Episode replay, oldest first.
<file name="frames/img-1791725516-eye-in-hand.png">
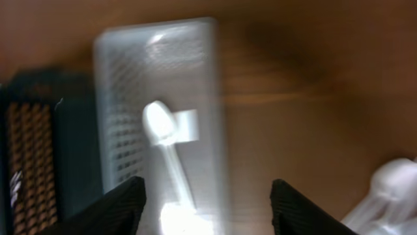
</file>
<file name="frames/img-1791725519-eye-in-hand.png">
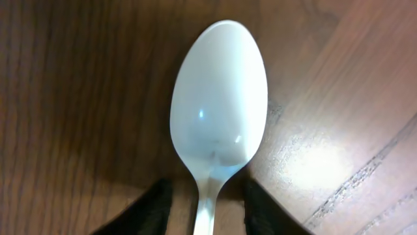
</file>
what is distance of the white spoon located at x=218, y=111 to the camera about 2.9 inches
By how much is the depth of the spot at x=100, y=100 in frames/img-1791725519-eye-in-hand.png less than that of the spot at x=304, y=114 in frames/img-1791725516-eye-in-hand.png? 8.5 inches
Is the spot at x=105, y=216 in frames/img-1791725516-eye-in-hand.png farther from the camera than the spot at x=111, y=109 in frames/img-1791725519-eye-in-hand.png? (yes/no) no
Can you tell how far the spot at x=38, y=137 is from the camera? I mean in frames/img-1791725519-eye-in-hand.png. about 3.7 inches
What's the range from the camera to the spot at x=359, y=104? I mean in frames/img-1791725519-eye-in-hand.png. about 3.1 inches
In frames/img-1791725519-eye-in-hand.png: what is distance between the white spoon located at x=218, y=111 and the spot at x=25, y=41 about 3.1 inches
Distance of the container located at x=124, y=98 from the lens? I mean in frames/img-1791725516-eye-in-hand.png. about 10.8 inches
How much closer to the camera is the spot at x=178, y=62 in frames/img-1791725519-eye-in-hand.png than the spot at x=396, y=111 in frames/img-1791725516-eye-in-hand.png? 8.4 inches
